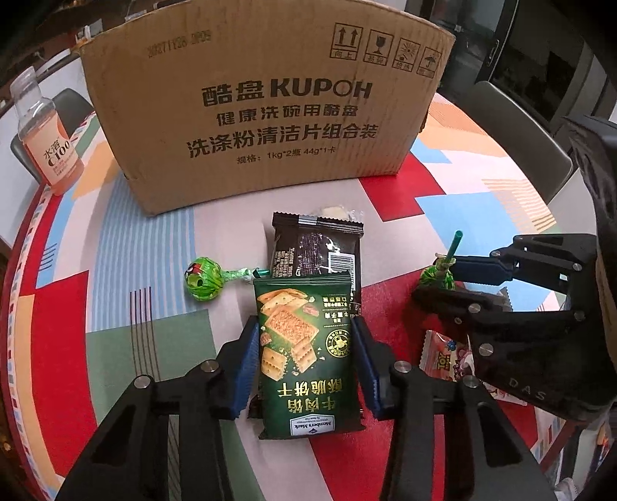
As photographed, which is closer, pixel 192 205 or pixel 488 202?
pixel 192 205

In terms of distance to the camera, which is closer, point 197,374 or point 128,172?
point 197,374

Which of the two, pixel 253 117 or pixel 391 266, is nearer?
pixel 253 117

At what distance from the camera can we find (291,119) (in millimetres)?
130

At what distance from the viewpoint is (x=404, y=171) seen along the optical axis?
8.67 inches

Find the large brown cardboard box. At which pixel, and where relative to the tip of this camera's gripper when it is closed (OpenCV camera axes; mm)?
(266,104), offset (-23, -127, -15)

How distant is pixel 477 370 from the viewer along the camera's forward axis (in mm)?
76

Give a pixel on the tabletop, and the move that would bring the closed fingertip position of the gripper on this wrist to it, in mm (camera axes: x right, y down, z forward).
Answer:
[116,247], offset (-157, -47, 20)

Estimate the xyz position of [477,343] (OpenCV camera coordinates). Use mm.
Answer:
(79, 37, 84)

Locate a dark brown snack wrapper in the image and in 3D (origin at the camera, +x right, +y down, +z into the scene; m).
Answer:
(320, 251), at (0.009, -0.007, 0.141)

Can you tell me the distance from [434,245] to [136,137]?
0.23 metres

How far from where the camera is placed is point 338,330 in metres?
0.11

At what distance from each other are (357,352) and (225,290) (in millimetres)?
90

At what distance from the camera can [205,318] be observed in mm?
135

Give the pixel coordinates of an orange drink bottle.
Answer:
(46, 147)

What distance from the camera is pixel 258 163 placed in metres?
0.15

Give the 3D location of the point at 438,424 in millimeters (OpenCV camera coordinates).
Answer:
(87, 107, 111)

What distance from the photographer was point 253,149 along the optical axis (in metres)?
0.14

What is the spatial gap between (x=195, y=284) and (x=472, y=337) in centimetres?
14.7

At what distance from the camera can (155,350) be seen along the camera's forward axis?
12.1 cm

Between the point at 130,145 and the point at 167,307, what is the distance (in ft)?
0.35
